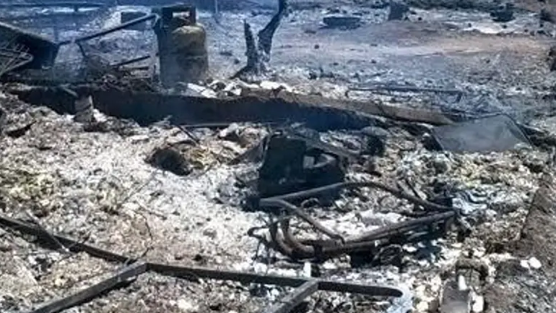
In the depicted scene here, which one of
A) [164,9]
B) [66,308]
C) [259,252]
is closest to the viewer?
[66,308]

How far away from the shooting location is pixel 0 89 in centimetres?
1171

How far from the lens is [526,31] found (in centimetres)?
1963

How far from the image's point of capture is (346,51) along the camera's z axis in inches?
658

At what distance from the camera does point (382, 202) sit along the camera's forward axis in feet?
28.0

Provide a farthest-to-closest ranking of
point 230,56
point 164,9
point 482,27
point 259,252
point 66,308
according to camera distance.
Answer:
point 482,27 → point 230,56 → point 164,9 → point 259,252 → point 66,308

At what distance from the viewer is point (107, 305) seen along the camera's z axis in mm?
6517

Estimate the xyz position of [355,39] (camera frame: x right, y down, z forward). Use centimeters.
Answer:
(147, -224, 1823)

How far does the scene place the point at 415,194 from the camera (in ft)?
27.8

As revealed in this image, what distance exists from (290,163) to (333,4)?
1601 centimetres

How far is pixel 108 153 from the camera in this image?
383 inches

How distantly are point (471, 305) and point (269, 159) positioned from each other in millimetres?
2685

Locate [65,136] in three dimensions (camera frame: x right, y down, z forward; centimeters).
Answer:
(-233, -22, 1031)

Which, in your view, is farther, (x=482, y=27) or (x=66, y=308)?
(x=482, y=27)

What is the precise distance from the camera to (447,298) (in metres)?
6.59

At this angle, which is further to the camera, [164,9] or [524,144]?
[164,9]

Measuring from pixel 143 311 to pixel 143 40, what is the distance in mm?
10817

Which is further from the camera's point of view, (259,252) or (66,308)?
(259,252)

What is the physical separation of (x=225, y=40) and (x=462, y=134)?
25.0 ft

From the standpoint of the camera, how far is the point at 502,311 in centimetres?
650

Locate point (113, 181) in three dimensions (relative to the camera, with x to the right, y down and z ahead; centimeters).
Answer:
(-155, 24, 886)

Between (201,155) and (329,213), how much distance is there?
1.87 metres

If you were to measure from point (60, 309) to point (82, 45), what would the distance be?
9613 mm
